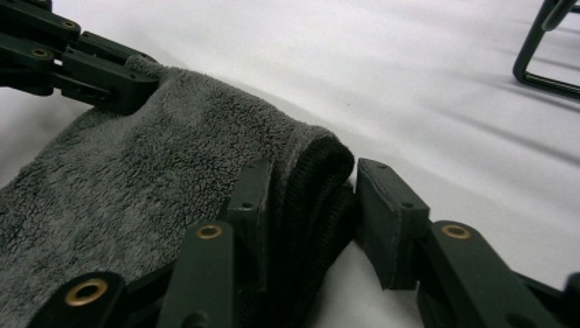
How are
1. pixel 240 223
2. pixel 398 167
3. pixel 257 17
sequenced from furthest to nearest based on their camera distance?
pixel 257 17, pixel 398 167, pixel 240 223

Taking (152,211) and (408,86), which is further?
(408,86)

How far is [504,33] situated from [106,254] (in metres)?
0.179

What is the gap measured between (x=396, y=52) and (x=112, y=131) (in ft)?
0.448

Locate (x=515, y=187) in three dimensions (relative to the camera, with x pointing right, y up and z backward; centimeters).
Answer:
(7.7, -0.8, -10.1)

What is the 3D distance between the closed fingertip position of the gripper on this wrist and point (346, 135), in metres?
0.029

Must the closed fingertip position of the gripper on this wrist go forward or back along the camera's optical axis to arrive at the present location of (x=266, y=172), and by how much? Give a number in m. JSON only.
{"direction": "back", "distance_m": 0.027}

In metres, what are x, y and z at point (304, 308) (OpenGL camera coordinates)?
(0.004, -0.041, -0.083)

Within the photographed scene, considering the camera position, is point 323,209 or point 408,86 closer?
point 323,209

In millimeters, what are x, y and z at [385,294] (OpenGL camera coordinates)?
(31, -43, -97)

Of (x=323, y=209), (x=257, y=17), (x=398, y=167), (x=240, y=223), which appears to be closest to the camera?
(x=240, y=223)

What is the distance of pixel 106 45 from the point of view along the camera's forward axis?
15.0 cm

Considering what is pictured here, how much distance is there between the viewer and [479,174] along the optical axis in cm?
10.6

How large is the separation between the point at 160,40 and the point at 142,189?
0.474 feet

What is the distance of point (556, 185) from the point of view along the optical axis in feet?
0.320

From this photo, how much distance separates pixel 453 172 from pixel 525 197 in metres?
0.023

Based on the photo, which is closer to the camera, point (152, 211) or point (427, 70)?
point (152, 211)

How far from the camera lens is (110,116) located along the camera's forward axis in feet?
0.483

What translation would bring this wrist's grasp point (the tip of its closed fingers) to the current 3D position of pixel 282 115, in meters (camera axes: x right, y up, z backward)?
(-0.011, 0.023, 0.010)

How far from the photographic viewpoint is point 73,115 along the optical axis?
0.193 metres

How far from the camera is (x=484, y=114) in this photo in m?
0.115

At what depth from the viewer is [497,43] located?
0.421ft

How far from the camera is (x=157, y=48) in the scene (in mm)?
201

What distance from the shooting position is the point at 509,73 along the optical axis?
0.394 feet

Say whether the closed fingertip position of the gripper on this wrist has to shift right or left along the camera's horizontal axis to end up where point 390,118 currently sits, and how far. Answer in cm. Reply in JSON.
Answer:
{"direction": "right", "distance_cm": 3.4}

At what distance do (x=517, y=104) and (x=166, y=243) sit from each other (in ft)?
0.446

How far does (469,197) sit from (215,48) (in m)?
0.158
